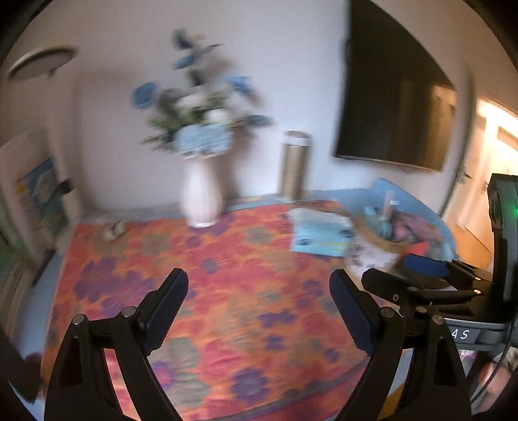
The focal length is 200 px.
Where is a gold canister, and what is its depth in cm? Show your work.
Pixel: (293, 165)
Edges: (281, 164), (306, 168)
Span in pixels = √((306 − 281)² + (168 − 164)²) = 25 px
Real span ≈ 7.0 cm
Distance from the camera = focal length × real span ÷ span in pixels = 200 × 7.0 ÷ 25 = 56.0 cm
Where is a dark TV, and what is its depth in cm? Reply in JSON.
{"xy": [395, 113], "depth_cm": 45.9}
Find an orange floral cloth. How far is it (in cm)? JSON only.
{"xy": [227, 291], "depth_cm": 30.5}
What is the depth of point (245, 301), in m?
0.294
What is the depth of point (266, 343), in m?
0.235
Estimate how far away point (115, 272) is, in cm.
29.3
